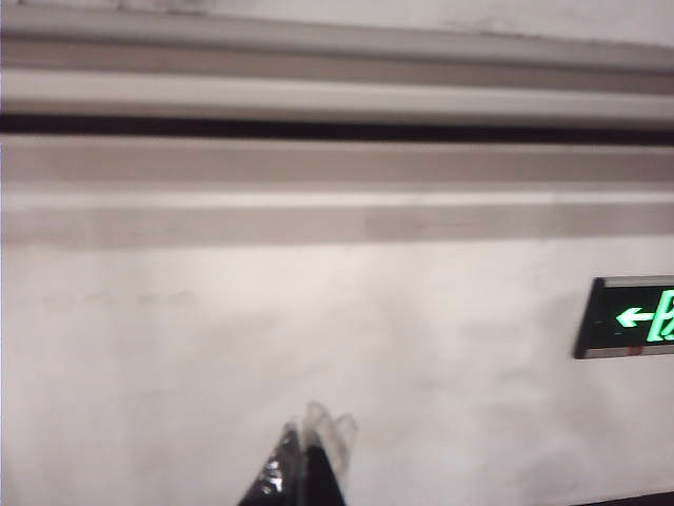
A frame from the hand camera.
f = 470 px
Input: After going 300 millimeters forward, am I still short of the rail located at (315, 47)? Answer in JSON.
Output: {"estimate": false}
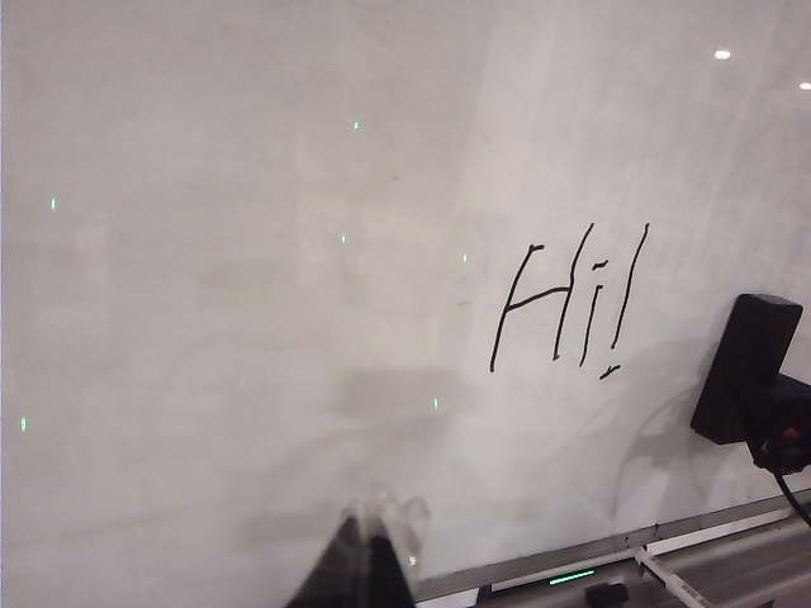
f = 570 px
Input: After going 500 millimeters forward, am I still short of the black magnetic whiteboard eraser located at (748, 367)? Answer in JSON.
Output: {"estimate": false}
